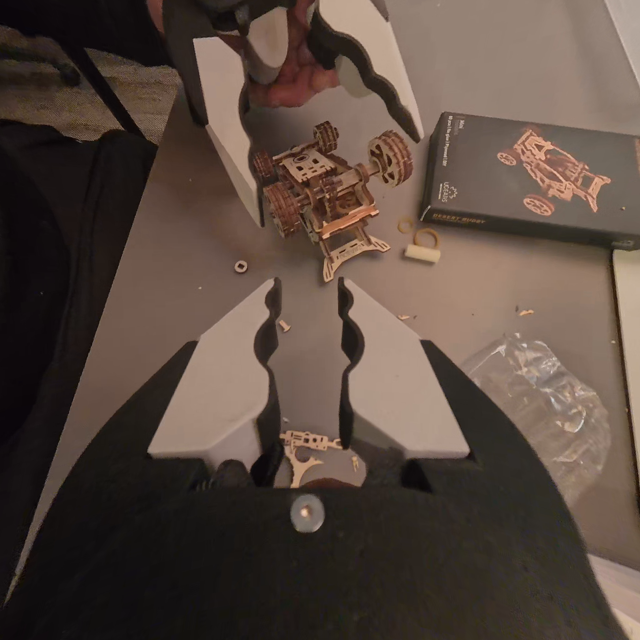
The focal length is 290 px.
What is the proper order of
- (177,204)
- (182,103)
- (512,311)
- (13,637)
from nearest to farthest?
1. (13,637)
2. (512,311)
3. (177,204)
4. (182,103)

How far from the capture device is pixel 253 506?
51 mm

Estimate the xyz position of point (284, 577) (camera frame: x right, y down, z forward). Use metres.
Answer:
(-0.005, 0.037, 0.044)

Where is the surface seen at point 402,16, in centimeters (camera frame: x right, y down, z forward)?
(8.7, -31.9, 29.8)

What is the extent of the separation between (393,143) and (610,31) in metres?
0.319

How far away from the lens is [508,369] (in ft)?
0.681

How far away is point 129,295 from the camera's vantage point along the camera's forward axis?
0.765 ft

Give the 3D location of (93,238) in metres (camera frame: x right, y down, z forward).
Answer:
(-0.199, -0.073, 0.249)

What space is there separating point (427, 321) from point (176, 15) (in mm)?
239

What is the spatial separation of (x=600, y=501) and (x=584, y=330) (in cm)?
11.2

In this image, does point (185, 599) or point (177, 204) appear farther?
point (177, 204)

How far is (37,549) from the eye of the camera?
0.048 m

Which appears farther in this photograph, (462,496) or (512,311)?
(512,311)

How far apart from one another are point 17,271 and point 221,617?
11.19 inches

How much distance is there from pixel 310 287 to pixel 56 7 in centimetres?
27.5

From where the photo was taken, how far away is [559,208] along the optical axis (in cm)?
21.7

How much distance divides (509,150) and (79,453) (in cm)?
39.2

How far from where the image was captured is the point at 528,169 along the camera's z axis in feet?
0.739

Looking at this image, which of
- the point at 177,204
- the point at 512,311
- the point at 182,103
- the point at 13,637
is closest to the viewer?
the point at 13,637

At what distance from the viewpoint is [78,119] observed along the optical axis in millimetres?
1101

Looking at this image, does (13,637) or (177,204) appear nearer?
(13,637)

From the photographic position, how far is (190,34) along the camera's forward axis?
150 millimetres

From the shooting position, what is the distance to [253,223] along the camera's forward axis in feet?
0.812
